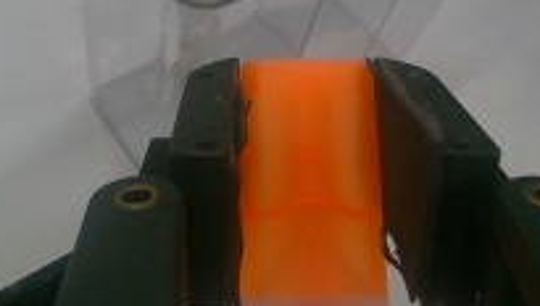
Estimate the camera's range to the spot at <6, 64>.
220mm

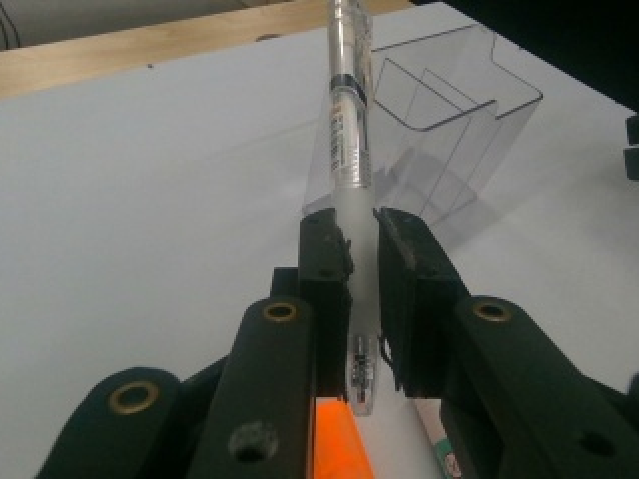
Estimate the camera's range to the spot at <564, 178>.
357mm

